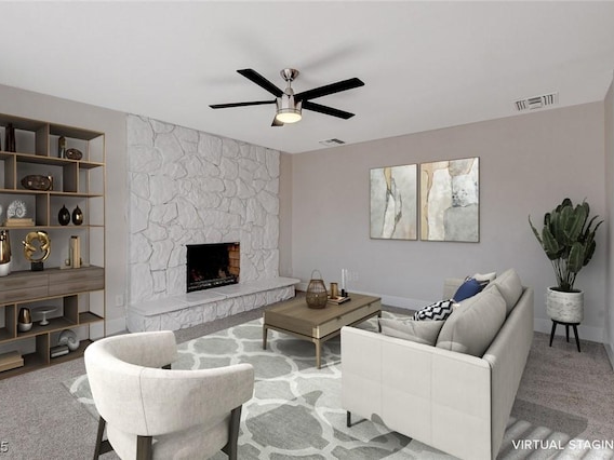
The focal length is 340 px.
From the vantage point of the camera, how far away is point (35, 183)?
122 inches

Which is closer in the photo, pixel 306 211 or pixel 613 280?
pixel 613 280

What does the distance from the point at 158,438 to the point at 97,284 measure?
2.52m

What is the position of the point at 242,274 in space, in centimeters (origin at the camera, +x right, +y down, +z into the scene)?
(-106, 73, 558)

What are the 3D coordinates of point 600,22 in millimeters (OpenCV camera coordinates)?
(1912, -1358, 2326)

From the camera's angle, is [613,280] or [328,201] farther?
[328,201]

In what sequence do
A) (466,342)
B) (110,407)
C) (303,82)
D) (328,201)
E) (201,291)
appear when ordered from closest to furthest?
(110,407) → (466,342) → (303,82) → (201,291) → (328,201)

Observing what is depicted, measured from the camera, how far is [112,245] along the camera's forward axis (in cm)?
396

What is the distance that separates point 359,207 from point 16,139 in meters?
4.46

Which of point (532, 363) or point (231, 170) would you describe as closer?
point (532, 363)

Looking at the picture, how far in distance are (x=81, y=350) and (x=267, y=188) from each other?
3619 mm

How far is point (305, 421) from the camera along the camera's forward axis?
2.28m

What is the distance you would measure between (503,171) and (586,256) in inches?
53.9

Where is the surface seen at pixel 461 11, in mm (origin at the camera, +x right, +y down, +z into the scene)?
(950, -1354, 2169)

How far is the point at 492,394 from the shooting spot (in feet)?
5.35

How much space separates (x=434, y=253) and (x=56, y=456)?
14.9ft

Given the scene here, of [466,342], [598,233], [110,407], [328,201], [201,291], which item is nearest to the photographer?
[110,407]

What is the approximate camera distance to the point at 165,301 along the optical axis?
4.25 meters

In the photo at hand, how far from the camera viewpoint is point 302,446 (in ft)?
6.69

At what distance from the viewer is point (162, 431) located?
133 centimetres

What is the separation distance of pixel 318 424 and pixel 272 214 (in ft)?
13.9

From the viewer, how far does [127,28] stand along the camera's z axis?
2.26 m

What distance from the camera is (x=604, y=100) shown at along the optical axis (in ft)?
12.4
